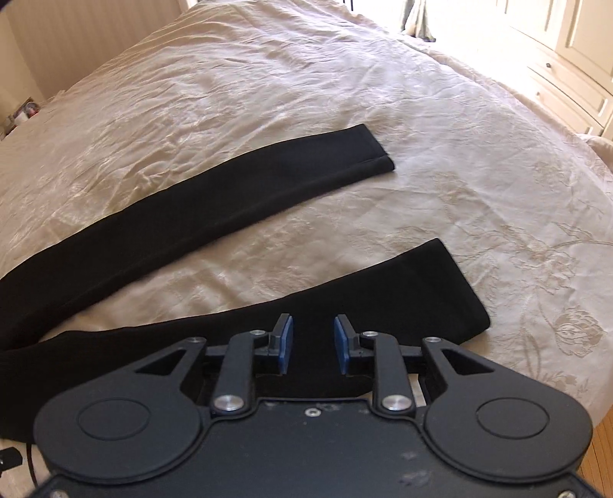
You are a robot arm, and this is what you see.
- is the cream embroidered bedspread at 478,214 more distant from the lens than pixel 171,141
Yes or no?
= No.
- is pixel 379,12 more distant from the lens than pixel 226,176
Yes or no?
= Yes.
- is pixel 526,177 more distant from the lens than pixel 453,264
Yes or no?
= Yes.
